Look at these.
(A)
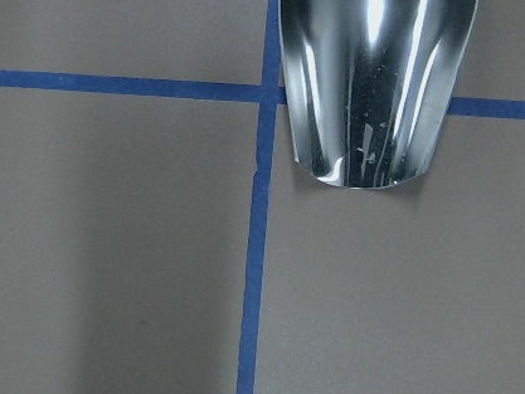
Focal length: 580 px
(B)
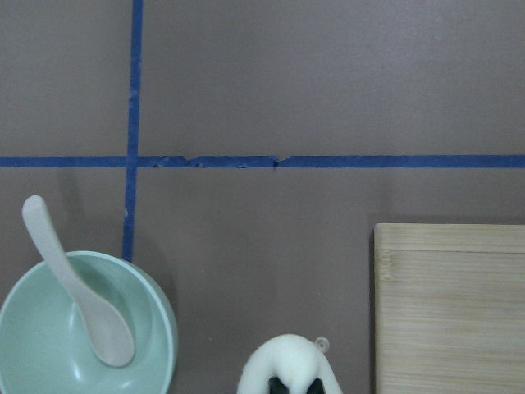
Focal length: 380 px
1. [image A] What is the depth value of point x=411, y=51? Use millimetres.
293 millimetres
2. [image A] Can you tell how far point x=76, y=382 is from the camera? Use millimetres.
347 millimetres
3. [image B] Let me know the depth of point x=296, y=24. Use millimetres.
324 millimetres
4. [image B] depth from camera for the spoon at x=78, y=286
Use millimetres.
283 millimetres
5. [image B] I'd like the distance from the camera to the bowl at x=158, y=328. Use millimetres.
303 millimetres
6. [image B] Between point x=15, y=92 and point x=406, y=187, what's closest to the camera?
Point x=406, y=187
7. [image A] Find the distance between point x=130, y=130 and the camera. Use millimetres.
339 millimetres
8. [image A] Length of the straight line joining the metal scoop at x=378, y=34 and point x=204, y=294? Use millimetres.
173 millimetres
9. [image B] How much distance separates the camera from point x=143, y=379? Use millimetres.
296 millimetres
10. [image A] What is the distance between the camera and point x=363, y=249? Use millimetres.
333 millimetres
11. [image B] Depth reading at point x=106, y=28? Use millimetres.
348 millimetres
